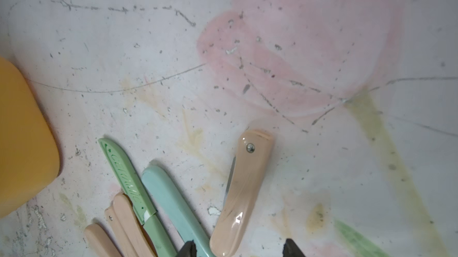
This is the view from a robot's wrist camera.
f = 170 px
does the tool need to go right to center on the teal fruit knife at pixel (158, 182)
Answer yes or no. No
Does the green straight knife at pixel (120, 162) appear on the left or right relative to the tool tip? Left
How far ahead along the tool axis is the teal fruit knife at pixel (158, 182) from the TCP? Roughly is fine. 55 mm
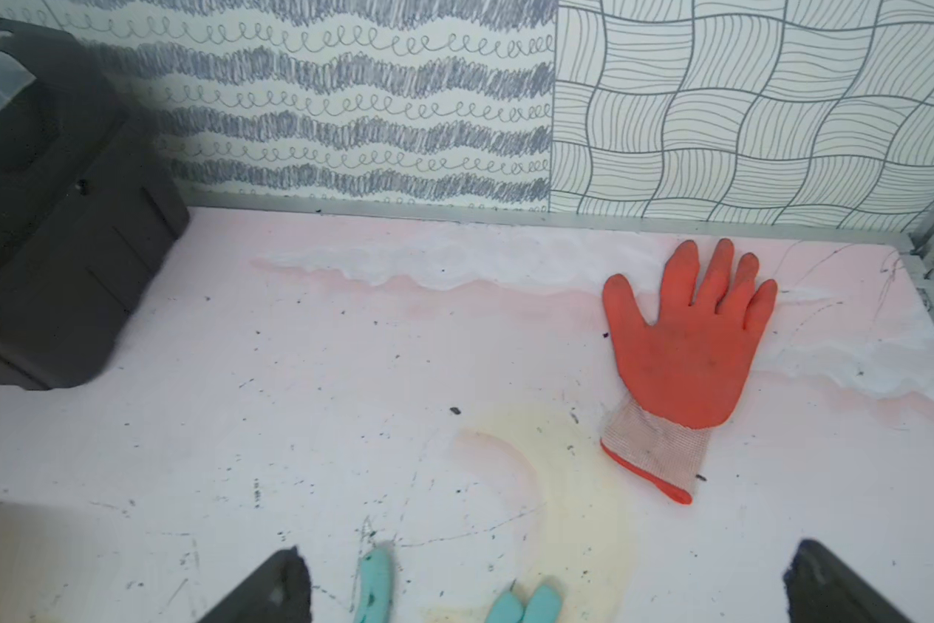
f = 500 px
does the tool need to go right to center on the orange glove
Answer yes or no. Yes
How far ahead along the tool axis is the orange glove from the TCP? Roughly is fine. 260 mm
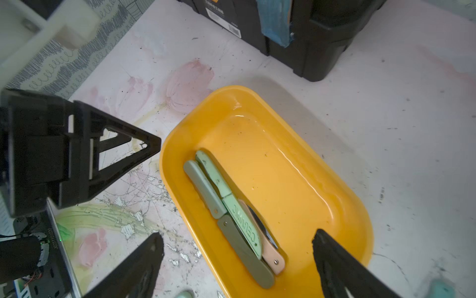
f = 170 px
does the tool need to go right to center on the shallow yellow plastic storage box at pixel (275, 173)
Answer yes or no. Yes
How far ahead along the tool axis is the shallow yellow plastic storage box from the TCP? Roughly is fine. 142 mm
